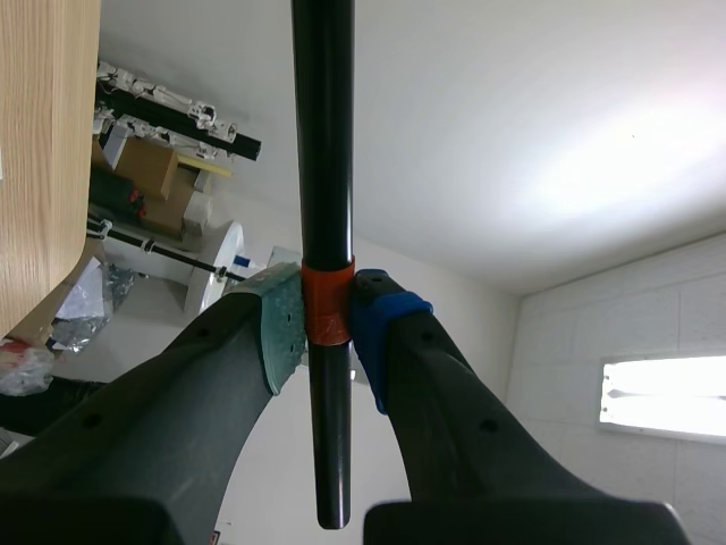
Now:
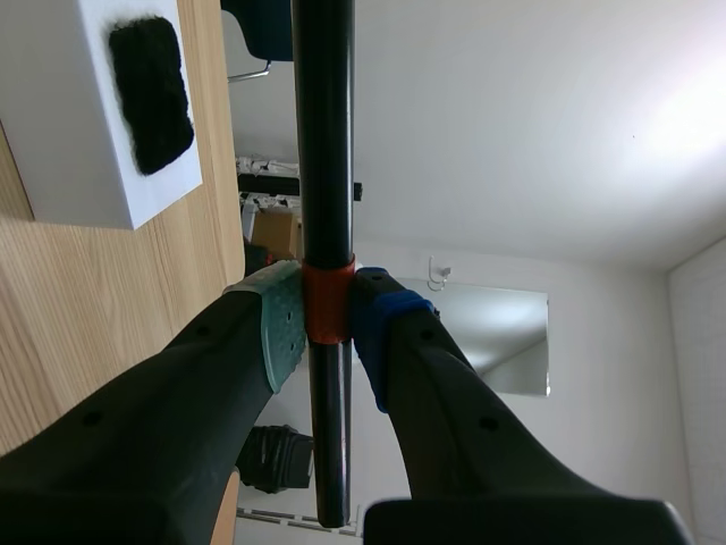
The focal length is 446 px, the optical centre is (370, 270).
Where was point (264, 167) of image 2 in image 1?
[149, 91]
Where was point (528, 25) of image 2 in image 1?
[477, 39]
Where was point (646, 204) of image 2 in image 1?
[524, 238]
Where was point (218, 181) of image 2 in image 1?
[57, 136]
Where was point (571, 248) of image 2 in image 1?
[450, 258]
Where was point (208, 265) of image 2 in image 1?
[16, 253]
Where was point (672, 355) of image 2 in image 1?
[507, 372]
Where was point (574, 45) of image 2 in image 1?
[513, 76]
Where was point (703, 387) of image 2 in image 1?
[525, 405]
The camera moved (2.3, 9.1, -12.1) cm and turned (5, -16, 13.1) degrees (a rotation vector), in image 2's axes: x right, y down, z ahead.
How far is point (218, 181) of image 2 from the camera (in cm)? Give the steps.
Match in image 1: (57, 136)
Lens distortion: small
With the camera's turn undone = (57, 136) rotated by (-5, 16, -13.1) degrees = (204, 243)
Shift in y = 243 - 181 = 62 px
Pixels from centre = 243 - 270 = -27 px
Depth = (focal length × move down - pixels from centre × move ahead) / shift = (446 × 9.1 - (-27) × (-12.1)) / 62 = (4058.6 - 326.7) / 62 = 3731.9 / 62 = 60.2 cm
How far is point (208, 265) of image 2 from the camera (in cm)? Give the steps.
Match in image 1: (16, 253)
Lens distortion: small
With the camera's turn undone = (16, 253) rotated by (-5, 16, -13.1) degrees = (192, 348)
Shift in y = 348 - 265 = 83 px
Pixels from centre = 348 - 270 = 78 px
Depth = (focal length × move down - pixels from centre × move ahead) / shift = (446 × 9.1 - 78 × (-12.1)) / 83 = (4058.6 - (-943.8)) / 83 = 5002.4 / 83 = 60.3 cm
